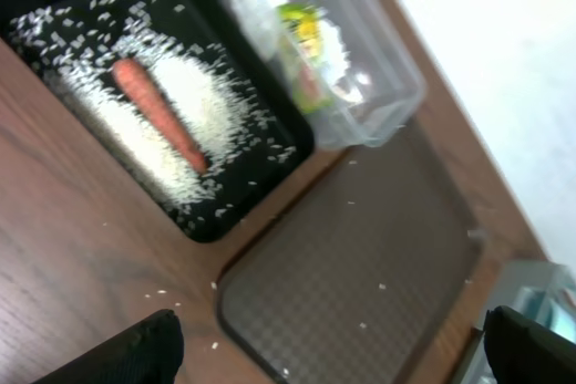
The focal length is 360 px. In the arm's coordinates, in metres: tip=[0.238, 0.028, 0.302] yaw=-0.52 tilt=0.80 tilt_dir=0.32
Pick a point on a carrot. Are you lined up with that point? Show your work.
Carrot: pixel (160, 113)
Going straight down, the gripper lands at: (149, 260)
Gap right in the image ≈ 0.000 m
Gap up in the image ≈ 0.150 m
Image right, in the arm's axes = (cos(yaw), sin(yaw)) = (cos(-0.52), sin(-0.52)) = (0.868, -0.497)
Image up, in the arm's axes = (-sin(yaw), cos(yaw)) = (0.497, 0.868)
Move = gap right · image right + gap up · image up = 0.000 · (0.868, -0.497) + 0.150 · (0.497, 0.868) = (0.075, 0.130) m
Goal = tip + move = (0.238, 0.028) + (0.075, 0.130) = (0.313, 0.158) m
Length of the move = √(0.075² + 0.130²) = 0.150 m
Lined up (within 0.02 m)? 0.150 ≥ 0.02, so no
